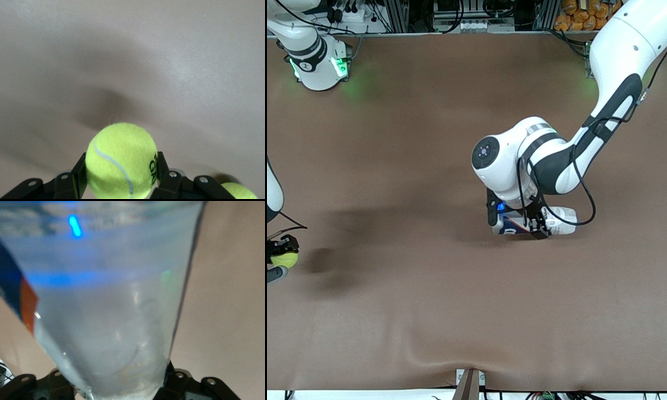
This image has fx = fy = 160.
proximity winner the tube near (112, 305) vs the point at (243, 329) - the tube near (112, 305)
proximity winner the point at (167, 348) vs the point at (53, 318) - the point at (53, 318)
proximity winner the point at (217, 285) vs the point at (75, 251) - the point at (75, 251)
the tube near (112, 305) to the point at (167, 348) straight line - 14.2cm
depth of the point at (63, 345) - 18.8cm
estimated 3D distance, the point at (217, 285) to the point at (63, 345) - 20.8cm
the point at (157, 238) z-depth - 18.5cm
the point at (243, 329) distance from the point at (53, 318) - 26.7cm
